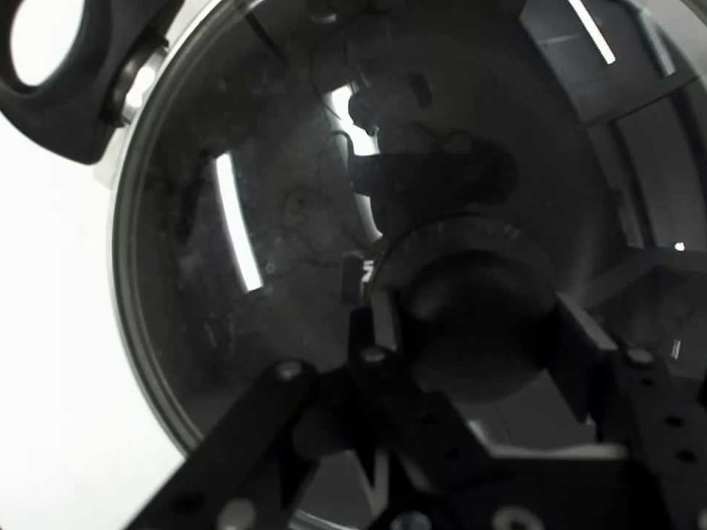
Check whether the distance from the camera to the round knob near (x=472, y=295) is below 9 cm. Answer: no
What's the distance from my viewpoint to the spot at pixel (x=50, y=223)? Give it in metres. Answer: Roughly 0.337 m.
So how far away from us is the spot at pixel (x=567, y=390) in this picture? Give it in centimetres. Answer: 15.0 cm from the camera.
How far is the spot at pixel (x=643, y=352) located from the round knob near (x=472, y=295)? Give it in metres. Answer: My estimate is 0.043 m.
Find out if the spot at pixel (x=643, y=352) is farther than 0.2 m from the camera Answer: no
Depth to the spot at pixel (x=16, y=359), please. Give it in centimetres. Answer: Its depth is about 36.4 cm.
